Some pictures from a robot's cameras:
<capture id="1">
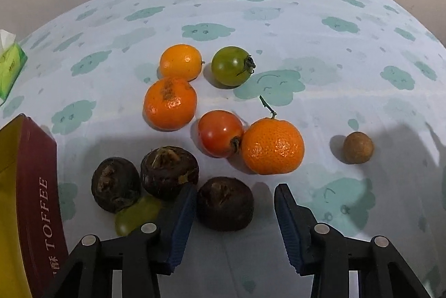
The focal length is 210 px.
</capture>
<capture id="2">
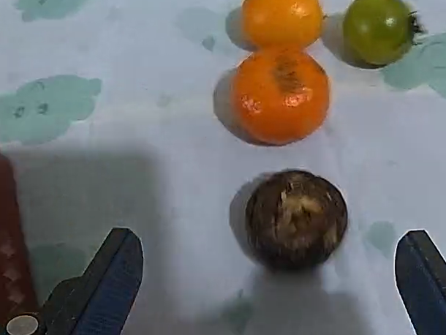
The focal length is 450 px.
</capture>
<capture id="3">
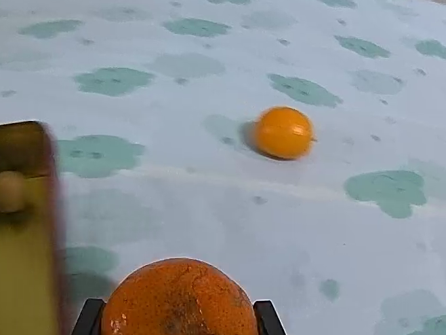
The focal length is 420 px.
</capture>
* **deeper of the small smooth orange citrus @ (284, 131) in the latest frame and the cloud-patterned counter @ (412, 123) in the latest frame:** The cloud-patterned counter.
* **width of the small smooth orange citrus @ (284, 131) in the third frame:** 1.6 inches.
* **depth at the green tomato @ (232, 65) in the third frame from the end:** 6.5 inches.
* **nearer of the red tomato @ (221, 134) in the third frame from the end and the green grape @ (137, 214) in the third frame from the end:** The green grape.
